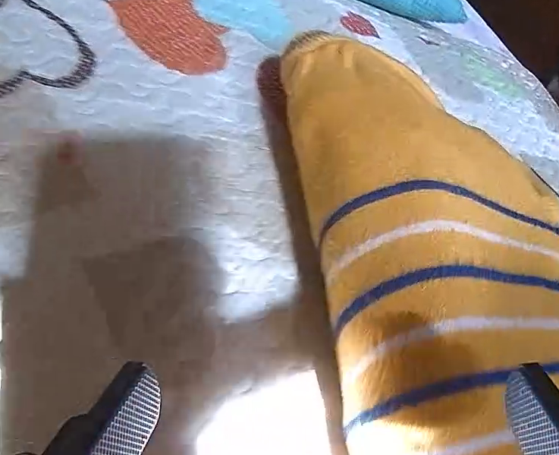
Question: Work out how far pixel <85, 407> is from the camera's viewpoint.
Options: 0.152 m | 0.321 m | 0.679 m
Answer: 0.152 m

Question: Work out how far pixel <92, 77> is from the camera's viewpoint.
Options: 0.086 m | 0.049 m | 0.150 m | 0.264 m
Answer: 0.264 m

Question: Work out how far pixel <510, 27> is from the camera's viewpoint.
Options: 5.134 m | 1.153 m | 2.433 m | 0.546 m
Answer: 2.433 m

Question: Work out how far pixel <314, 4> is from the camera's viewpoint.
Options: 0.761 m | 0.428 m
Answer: 0.428 m

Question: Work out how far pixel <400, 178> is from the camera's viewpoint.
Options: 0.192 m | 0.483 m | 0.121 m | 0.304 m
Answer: 0.192 m

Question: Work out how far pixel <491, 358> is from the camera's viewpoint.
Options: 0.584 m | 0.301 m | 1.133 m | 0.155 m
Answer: 0.155 m

